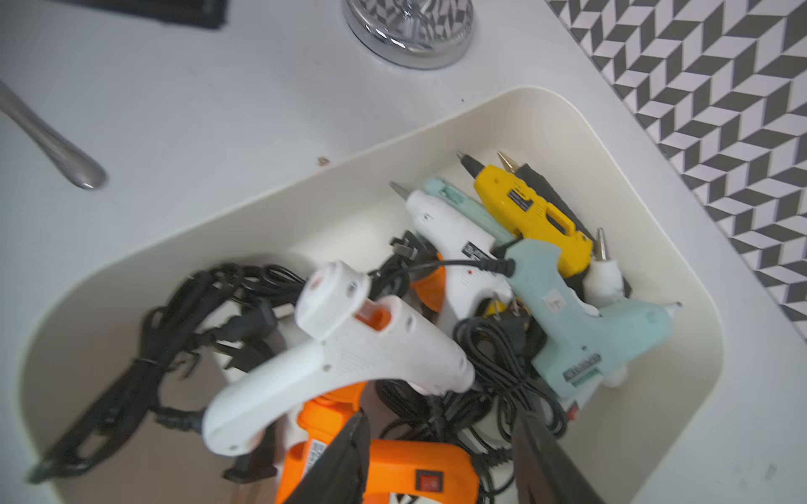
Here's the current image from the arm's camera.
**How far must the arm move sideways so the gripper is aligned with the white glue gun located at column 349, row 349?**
Left: 32mm

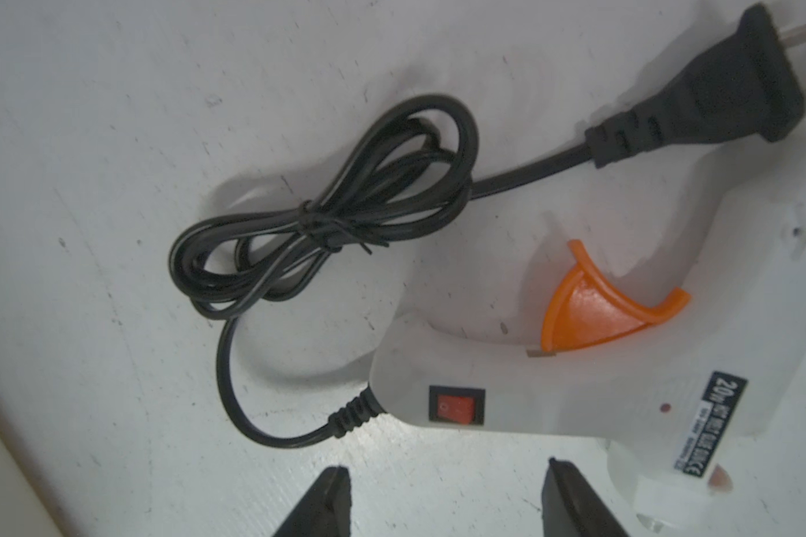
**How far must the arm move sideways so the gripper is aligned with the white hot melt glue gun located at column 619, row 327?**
Right: 60mm

